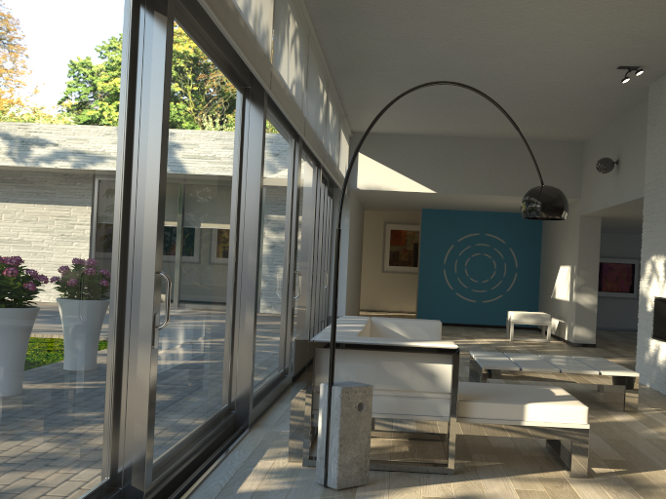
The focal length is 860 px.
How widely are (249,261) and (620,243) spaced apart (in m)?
13.3

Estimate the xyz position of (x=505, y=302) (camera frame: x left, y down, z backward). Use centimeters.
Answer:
(-326, 100, -1618)

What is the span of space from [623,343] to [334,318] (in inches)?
428

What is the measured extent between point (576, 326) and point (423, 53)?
6179mm

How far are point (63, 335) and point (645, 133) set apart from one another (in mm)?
7985

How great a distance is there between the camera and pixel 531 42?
24.5ft

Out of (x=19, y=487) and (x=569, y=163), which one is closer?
(x=19, y=487)

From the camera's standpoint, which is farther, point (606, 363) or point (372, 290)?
point (372, 290)

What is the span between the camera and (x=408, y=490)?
13.1 feet

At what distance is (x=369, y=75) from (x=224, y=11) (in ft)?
17.2

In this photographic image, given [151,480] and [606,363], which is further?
[606,363]

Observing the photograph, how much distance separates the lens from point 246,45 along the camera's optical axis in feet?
14.9

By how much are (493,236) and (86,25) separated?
45.2ft

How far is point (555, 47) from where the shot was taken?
7.57m

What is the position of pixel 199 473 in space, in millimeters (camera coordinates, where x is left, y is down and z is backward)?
(641, 1077, -4175)

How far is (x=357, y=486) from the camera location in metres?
4.05

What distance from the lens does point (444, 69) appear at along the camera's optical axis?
8658 mm

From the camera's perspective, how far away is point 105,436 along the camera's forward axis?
3.38 meters

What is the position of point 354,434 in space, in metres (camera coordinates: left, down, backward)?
(-0.10, 0.86, -4.01)

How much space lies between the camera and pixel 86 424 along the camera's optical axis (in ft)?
10.4

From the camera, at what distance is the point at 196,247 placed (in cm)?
433

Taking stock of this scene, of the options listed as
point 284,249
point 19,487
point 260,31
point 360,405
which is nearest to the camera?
point 19,487

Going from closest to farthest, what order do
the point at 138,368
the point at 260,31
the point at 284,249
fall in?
the point at 138,368, the point at 260,31, the point at 284,249
